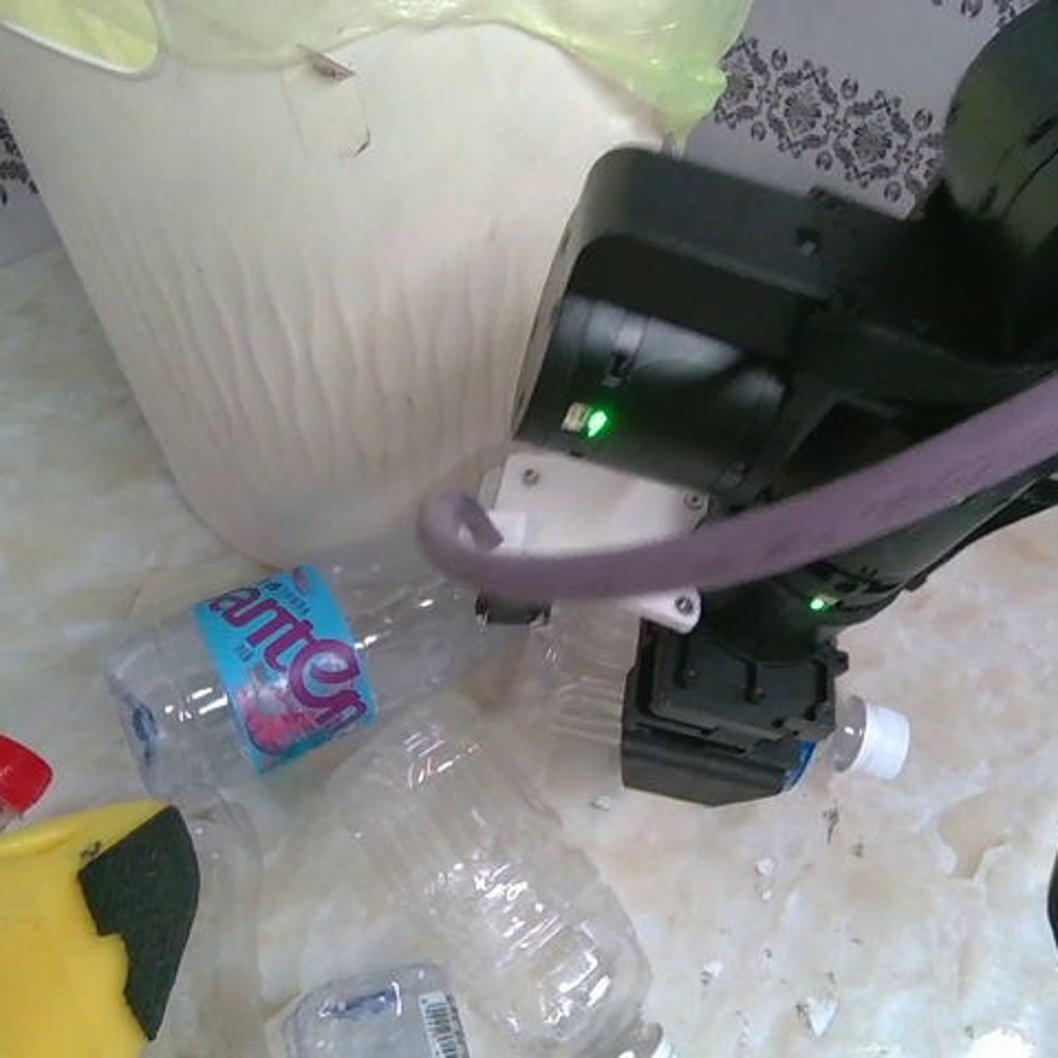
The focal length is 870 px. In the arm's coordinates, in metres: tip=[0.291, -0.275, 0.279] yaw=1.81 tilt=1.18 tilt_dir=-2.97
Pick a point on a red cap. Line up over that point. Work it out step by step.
Red cap: pixel (1, 770)
Where the gripper would land: below the picture
Error right in the picture ≈ -0.185 m
Error up in the picture ≈ 0.099 m
Picture right, in the arm's axes = (cos(yaw), sin(yaw)) = (cos(1.81), sin(1.81)) = (-0.237, 0.972)
Picture up, in the arm's axes = (-sin(yaw), cos(yaw)) = (-0.972, -0.237)
Move = error right × picture right + error up × picture up = -0.185 × (-0.237, 0.972) + 0.099 × (-0.972, -0.237) = (-0.052, -0.203) m
Goal = tip + move = (0.291, -0.275) + (-0.052, -0.203) = (0.239, -0.478) m
Length of the move = √((-0.052)² + (-0.203)²) = 0.210 m
Lined up before moving (within 0.02 m)? 0.210 ≥ 0.02, so no
